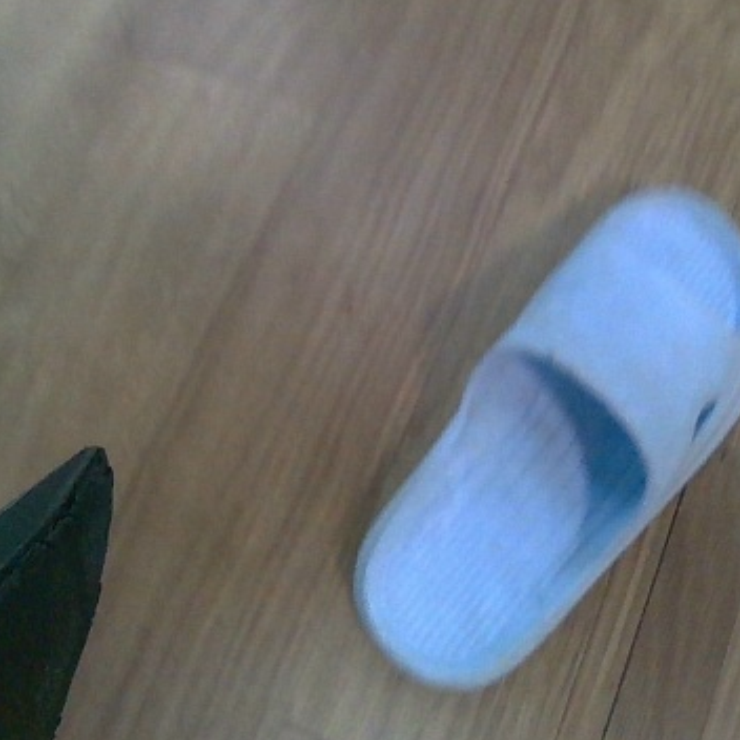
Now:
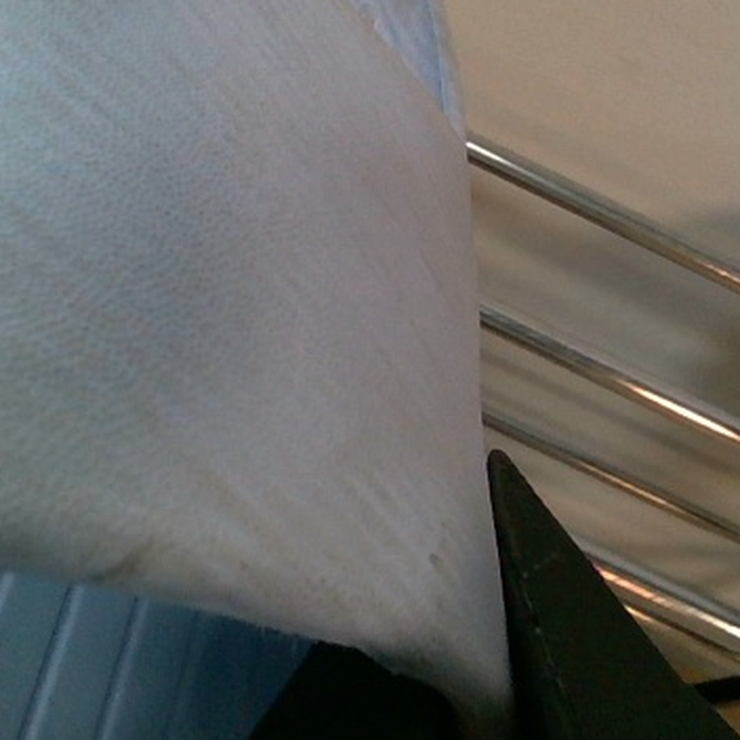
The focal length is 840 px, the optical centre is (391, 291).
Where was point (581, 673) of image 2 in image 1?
on the gripper
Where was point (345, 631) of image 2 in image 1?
moved
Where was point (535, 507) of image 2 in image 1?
on the gripper
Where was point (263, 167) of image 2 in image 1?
moved
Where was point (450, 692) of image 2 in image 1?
on the gripper
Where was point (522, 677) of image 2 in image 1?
on the gripper
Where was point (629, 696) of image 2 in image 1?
on the gripper
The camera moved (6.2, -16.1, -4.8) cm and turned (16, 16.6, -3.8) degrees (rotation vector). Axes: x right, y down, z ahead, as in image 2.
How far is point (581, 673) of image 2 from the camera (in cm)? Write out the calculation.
Same point in image 1: it moves with the camera, so can't triangulate
Estimated depth ≈ 6.4 cm
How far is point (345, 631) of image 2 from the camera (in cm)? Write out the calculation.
Same point in image 1: it moved, so can't triangulate
Estimated depth ≈ 6.4 cm
